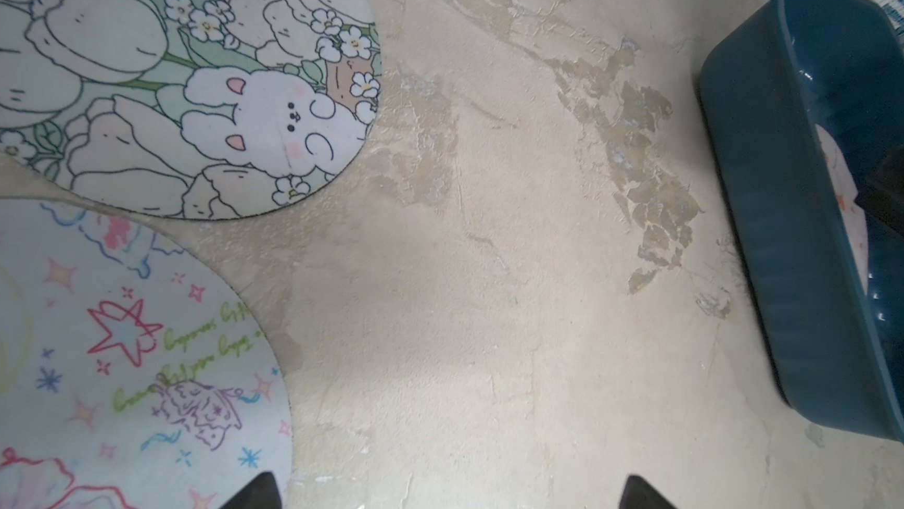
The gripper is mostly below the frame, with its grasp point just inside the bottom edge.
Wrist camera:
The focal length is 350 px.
### how far till the fingertips are even with the white coaster seen at (133,416)
(Unit: cm)
Counting only the direction the gripper points, the white coaster seen at (133,416) is ahead of the jaw tips by 3.7 centimeters.

### Figure out whether the white coaster seen at (133,416) lies left or right of the hand.
To reach the white coaster seen at (133,416), the hand has to go left.

